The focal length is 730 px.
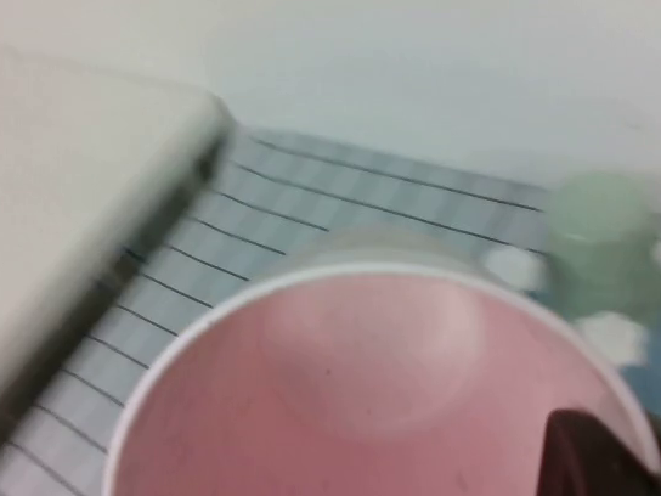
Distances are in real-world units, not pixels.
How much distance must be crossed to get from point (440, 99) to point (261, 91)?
0.701 ft

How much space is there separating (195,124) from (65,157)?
0.179 metres

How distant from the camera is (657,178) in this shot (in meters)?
0.571

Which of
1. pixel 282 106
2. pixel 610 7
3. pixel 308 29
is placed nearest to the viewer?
pixel 610 7

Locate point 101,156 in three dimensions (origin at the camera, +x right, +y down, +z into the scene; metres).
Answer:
(-0.270, -0.109, 0.864)

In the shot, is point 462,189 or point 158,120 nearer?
point 462,189

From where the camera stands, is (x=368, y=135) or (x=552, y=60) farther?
(x=368, y=135)

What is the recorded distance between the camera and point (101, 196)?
816 millimetres

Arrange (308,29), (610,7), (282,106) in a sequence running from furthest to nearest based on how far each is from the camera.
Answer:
1. (282,106)
2. (308,29)
3. (610,7)

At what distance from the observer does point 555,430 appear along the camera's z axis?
10.9 cm

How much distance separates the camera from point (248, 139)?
821 millimetres

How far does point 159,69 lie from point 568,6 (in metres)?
0.494

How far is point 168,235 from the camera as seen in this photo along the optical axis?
789mm

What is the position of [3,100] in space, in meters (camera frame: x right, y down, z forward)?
(-0.460, -0.208, 1.028)

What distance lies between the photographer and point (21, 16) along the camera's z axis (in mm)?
917

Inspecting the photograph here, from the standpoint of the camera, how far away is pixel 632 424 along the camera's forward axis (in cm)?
9.8

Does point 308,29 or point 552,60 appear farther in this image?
point 308,29

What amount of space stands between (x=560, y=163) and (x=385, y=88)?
16.1cm

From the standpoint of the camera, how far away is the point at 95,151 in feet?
2.867

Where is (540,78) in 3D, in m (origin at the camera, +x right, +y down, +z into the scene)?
(0.154, -0.125, 0.554)

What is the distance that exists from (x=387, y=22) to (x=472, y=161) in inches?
6.03

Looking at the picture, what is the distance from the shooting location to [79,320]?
0.761 meters

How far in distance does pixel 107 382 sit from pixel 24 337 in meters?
0.120
